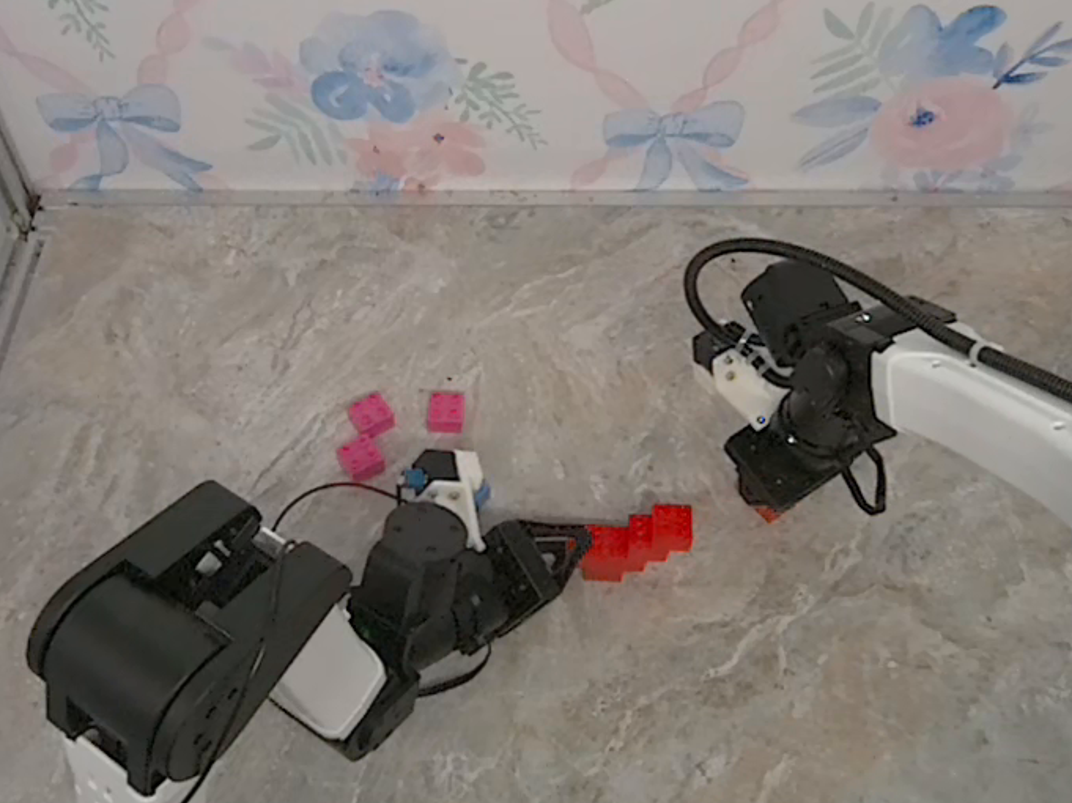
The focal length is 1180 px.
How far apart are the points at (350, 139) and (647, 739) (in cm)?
65.4
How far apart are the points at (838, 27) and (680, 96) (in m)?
0.163
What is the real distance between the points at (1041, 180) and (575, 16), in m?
0.549
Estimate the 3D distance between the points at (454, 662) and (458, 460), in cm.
15.4
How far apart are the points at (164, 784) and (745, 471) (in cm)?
48.8
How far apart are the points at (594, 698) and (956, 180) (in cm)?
70.2
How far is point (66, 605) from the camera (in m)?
0.531
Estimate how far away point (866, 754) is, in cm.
87.6
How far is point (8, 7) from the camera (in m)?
1.080
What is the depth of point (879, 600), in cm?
95.3
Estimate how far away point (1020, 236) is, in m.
1.207
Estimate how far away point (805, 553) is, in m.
0.980
